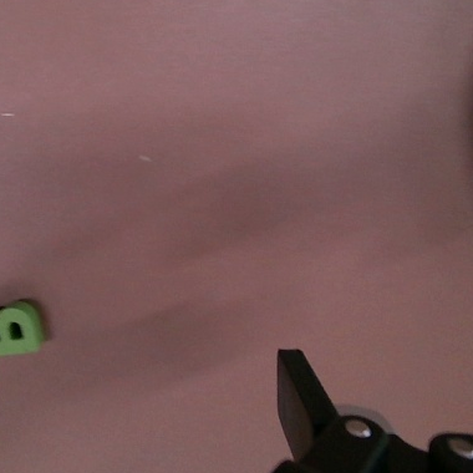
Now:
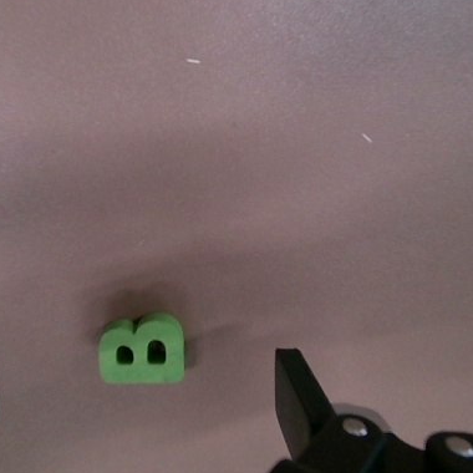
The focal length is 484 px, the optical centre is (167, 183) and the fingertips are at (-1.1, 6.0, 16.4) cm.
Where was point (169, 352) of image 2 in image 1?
[25, 330]
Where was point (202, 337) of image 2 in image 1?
[53, 317]
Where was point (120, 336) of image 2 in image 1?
out of view
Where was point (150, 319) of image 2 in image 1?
[8, 307]
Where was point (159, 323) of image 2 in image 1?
[15, 309]
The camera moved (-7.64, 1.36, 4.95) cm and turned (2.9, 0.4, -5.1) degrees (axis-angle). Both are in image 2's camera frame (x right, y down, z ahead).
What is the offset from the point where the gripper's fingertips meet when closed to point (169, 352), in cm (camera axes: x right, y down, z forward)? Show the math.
In image 1: (25, 330)
Lens distortion: small
Corrected for the turn = (25, 330) rotated by (-2.9, -0.4, 5.1) degrees = (5, 344)
Disparity in x = 5 - 169 = -164 px
Pixels from centre = 5 - 167 = -162 px
Depth = (focal length · move right - pixels from centre · move ahead) / disparity = (484 · (-7.64) - (-162) · 4.95) / (-164) = (-3697.76 - (-801.9)) / (-164) = -2895.86 / (-164) = 17.7 cm
Right of the camera = (x - centre x) · depth / focal length = (169 - 167) · 17.7 / 484 = 0.1 cm
Down from the camera = (y - centre y) · depth / focal length = (352 - 183) · 17.7 / 484 = 6.2 cm
Offset = (right, down, depth) - fingertips = (0.1, 6.2, 17.7) - (-1.1, 6.0, 16.4) = (1.2, 0.2, 1.3) cm
If I closed now, would that point be between the fingertips? maybe
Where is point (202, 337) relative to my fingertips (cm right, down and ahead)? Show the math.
In image 1: (53, 317)
Lens distortion: small
Corrected for the turn = (53, 317) rotated by (-2.9, -0.4, 5.1) degrees = (35, 333)
Disparity in x = 35 - 202 = -167 px
Pixels from centre = 35 - 167 = -132 px
Depth = (focal length · move right - pixels from centre · move ahead) / disparity = (484 · (-7.64) - (-132) · 4.95) / (-167) = (-3697.76 - (-653.4)) / (-167) = -3044.36 / (-167) = 18.2 cm
Right of the camera = (x - centre x) · depth / focal length = (202 - 167) · 18.2 / 484 = 1.3 cm
Down from the camera = (y - centre y) · depth / focal length = (337 - 183) · 18.2 / 484 = 5.8 cm
Offset = (right, down, depth) - fingertips = (1.3, 5.8, 18.2) - (-1.1, 6.0, 16.4) = (2.4, -0.2, 1.8) cm
If I closed now, would that point be between the fingertips? no
